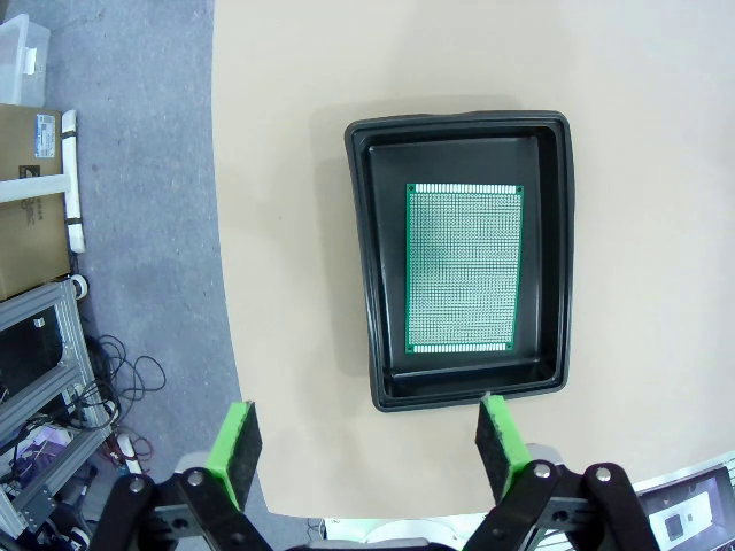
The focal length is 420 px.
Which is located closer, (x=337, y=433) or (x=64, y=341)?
(x=337, y=433)

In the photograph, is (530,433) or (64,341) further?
(64,341)

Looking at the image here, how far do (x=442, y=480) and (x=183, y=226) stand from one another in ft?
3.54

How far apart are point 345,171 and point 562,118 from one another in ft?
0.47

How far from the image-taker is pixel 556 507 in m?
0.09

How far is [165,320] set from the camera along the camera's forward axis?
1.23 metres

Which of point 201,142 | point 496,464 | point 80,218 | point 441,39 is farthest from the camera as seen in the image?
point 80,218

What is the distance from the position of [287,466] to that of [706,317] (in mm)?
398

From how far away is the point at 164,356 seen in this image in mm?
1270

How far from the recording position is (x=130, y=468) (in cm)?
141.6

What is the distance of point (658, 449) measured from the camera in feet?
1.05

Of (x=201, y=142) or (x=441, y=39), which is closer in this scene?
(x=441, y=39)

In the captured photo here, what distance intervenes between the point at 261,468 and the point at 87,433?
1.28 m

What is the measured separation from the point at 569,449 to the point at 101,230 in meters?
1.39

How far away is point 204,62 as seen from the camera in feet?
3.35

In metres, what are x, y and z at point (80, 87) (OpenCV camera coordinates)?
(-0.956, -0.644, 1.038)

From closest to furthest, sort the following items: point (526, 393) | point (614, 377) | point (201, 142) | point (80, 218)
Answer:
1. point (526, 393)
2. point (614, 377)
3. point (201, 142)
4. point (80, 218)

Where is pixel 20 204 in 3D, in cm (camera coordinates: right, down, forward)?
(-105.3, -23.0, 92.3)

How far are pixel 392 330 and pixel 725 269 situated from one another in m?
0.30

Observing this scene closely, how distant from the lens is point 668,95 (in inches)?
9.29

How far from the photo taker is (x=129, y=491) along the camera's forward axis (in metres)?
0.08

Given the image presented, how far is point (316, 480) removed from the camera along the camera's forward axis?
1.094ft

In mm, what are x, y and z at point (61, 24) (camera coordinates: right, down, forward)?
(-1094, -916, 970)
